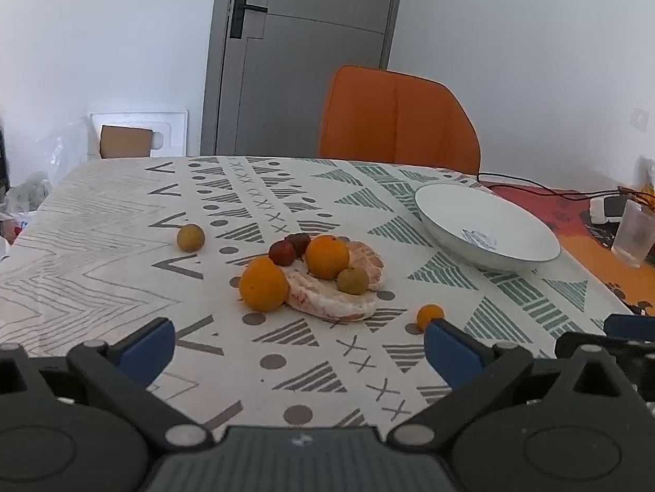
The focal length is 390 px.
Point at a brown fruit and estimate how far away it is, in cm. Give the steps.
Location: (352, 280)
Edge pixels: (336, 281), (368, 281)
Size in pixels = 368 - 336 = 32 px
Real size: about 2.7 cm
Distance from the camera = focal length * real size / size in pixels = 390 * 2.7 / 32 = 32.9 cm
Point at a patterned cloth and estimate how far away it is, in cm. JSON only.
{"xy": [99, 265], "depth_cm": 31.3}
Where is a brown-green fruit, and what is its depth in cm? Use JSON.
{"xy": [189, 237], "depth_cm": 35.4}
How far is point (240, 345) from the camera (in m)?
0.265
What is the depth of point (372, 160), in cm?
92.7
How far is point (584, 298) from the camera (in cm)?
37.8
